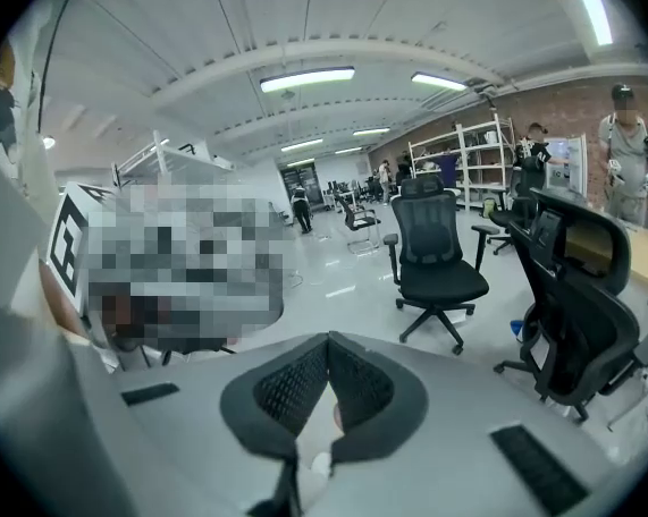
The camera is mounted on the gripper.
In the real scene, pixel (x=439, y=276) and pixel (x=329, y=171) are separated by five hundred ninety-five centimetres, point to point.
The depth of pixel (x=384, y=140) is five hundred forty-four centimetres.
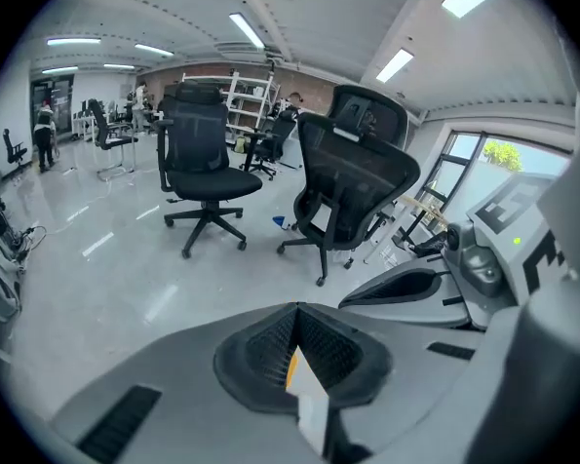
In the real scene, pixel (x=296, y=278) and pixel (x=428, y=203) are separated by three hundred seventy-six centimetres, point to point.
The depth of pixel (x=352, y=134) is forty centimetres.
